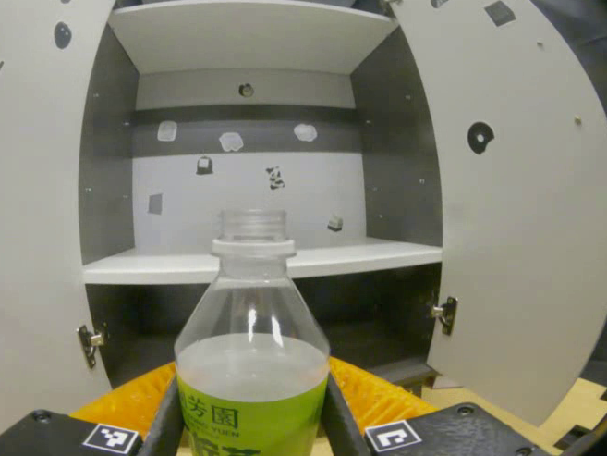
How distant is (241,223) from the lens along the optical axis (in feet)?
0.336

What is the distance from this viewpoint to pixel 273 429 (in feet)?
0.259

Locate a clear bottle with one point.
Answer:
(251, 407)

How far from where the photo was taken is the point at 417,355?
15.36 inches

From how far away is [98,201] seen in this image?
0.335 m

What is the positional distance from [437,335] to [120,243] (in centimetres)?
51.7

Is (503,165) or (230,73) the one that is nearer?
(503,165)

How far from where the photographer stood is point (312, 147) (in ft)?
1.954

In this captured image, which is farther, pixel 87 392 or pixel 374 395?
pixel 87 392

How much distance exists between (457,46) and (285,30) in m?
0.301

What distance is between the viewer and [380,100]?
50.9cm

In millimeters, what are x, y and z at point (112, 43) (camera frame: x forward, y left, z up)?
(312, 290, 344)

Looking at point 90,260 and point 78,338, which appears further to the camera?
point 90,260

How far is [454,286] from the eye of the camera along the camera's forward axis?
0.339m

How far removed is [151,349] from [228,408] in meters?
0.437

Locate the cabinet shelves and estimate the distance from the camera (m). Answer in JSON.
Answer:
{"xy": [355, 259], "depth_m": 0.340}

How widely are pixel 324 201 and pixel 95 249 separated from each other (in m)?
0.443

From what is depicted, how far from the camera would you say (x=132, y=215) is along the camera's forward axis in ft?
1.632

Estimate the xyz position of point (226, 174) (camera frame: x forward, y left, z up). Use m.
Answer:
(0.549, 0.147, 0.119)
